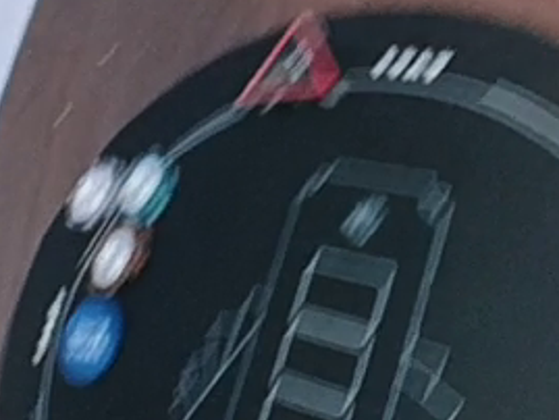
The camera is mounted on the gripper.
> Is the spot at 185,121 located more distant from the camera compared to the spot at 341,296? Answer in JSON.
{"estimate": true}
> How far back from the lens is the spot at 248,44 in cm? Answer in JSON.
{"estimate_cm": 44.6}
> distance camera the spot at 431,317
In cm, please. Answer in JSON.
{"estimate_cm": 32.6}
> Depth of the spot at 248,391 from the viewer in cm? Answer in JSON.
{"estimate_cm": 36.2}
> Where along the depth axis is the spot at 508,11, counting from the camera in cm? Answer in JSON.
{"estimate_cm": 36.2}
